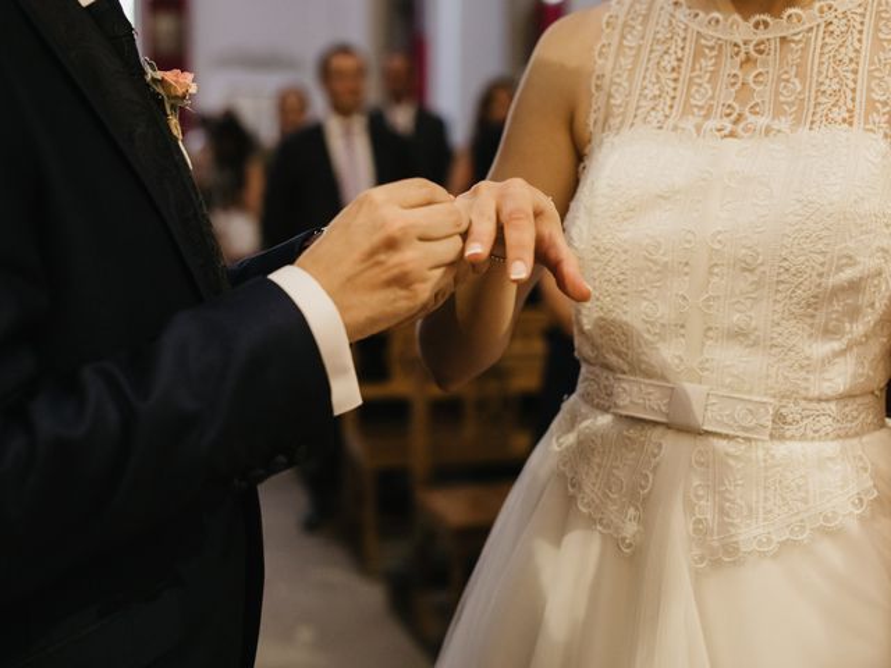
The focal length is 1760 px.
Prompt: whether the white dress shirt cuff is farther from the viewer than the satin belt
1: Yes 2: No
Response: 2

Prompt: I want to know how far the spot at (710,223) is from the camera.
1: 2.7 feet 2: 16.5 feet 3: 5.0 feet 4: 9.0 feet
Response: 3

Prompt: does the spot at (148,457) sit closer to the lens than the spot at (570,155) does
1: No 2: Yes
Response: 2

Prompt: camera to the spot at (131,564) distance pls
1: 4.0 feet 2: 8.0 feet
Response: 1

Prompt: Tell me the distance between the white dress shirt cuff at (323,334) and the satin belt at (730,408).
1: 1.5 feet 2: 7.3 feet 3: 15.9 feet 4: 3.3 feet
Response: 1

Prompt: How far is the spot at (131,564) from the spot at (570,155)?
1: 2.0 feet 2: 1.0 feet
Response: 1

